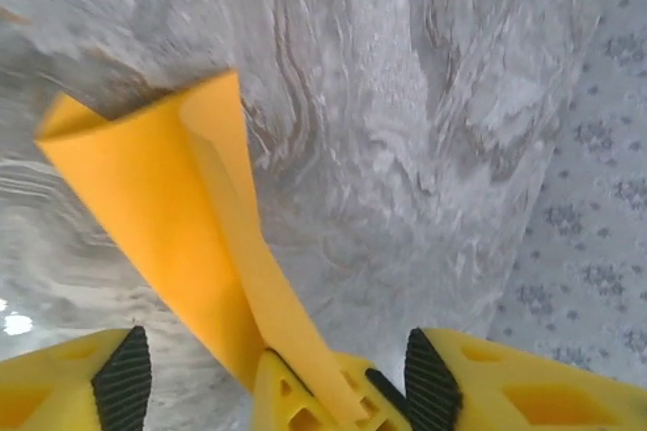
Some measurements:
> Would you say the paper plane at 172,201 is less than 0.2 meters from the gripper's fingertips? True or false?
true
